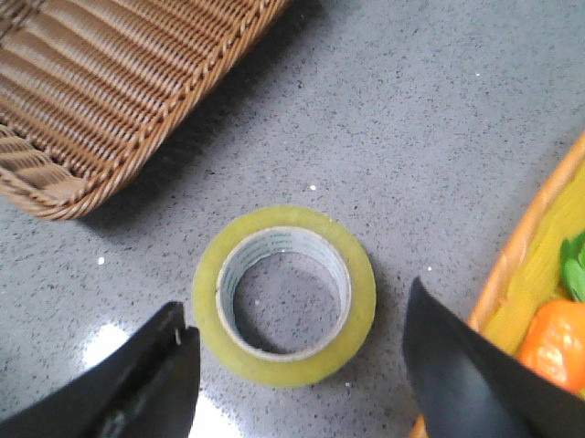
<question>Output the position of the tape minus the position of the fingertips, along camera axes x right, y down, z forward, in mm.</question>
<answer>-4, -19, 172</answer>
